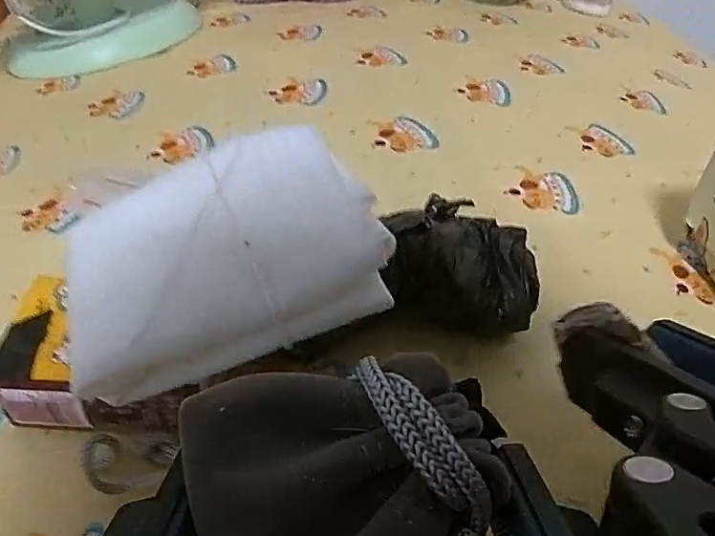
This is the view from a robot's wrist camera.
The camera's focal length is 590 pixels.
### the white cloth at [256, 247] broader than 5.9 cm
yes

